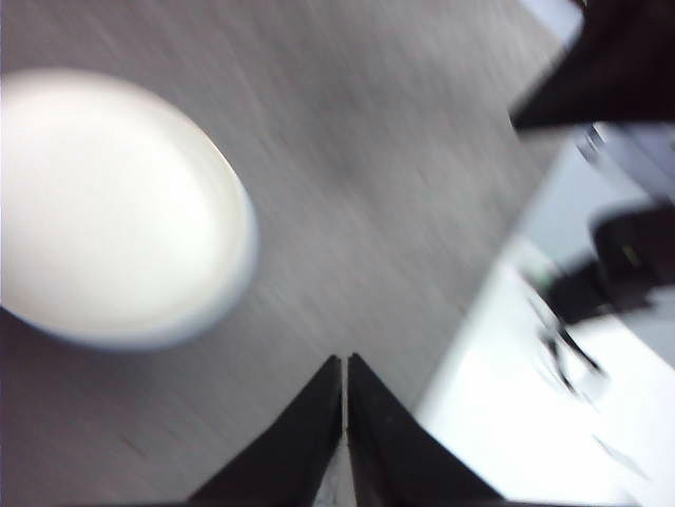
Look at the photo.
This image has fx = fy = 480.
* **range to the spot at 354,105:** 21.8 inches
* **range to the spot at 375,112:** 22.3 inches
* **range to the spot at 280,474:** 2.8 inches
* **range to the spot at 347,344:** 16.4 inches
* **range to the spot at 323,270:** 17.3 inches
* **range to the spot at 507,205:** 23.4 inches
